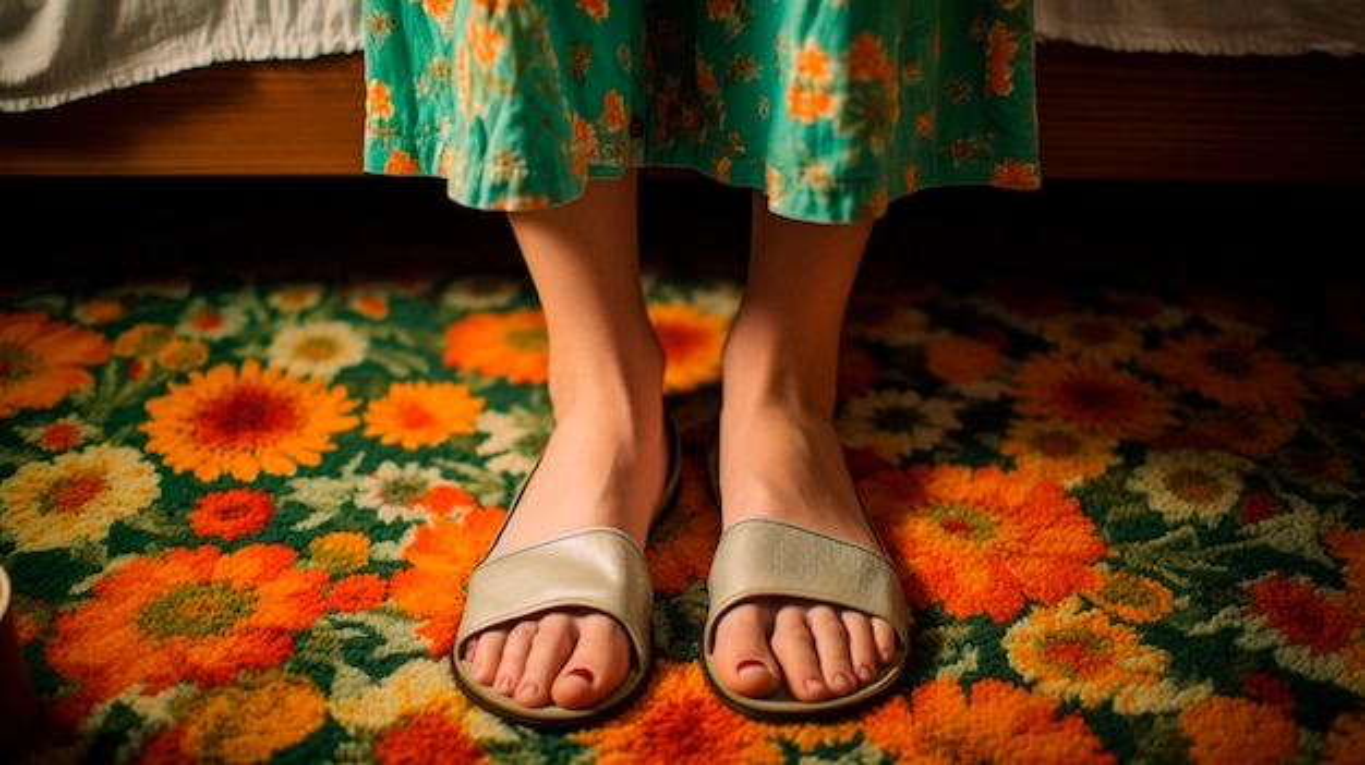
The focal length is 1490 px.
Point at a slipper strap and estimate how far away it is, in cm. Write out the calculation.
Pixel: (803, 572)
Edges: (716, 559), (901, 591)
Apparent size = √((901 − 716)² + (591 − 559)²) = 188 px
Real size ≈ 9.5 cm
Distance = focal length × real size ÷ apparent size = 1490 × 9.5 ÷ 188 = 75.3 cm
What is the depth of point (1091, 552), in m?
0.818
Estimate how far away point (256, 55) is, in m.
0.902
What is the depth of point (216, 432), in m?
0.911
